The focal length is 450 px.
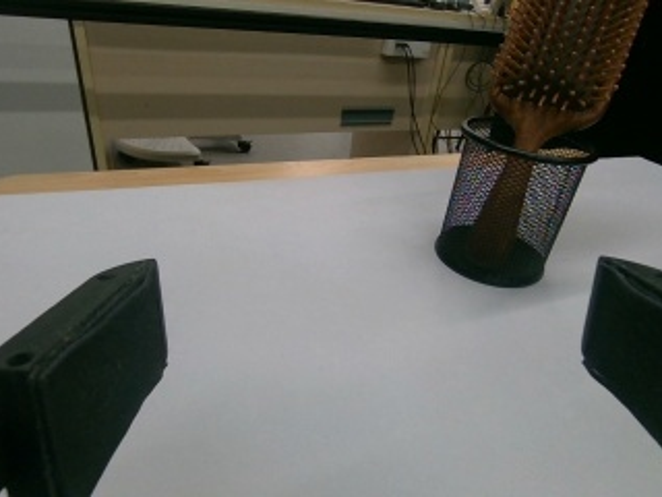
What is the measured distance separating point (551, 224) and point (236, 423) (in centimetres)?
23.4

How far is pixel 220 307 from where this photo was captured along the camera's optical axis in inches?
10.52

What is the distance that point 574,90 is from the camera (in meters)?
0.30

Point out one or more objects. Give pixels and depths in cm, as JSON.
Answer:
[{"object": "cup", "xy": [505, 206], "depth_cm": 29.4}, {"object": "brush", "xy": [565, 56], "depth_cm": 30.0}]

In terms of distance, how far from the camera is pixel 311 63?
144.6 centimetres

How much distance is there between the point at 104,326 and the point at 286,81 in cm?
149.0

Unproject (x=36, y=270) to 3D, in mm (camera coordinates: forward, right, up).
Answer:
(279, -186, -14)

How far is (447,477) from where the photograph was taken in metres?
0.19

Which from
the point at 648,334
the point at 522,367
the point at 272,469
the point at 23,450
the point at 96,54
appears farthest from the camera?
the point at 96,54

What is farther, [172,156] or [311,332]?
[172,156]

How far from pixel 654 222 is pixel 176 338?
0.46 meters

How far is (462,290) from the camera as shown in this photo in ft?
1.02

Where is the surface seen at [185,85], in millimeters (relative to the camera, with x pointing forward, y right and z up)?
(1334, -436, 486)

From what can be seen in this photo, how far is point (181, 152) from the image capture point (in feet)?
6.11

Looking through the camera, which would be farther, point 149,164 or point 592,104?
point 149,164

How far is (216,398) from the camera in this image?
21.0 cm

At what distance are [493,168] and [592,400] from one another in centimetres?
14.5

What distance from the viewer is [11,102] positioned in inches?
45.08
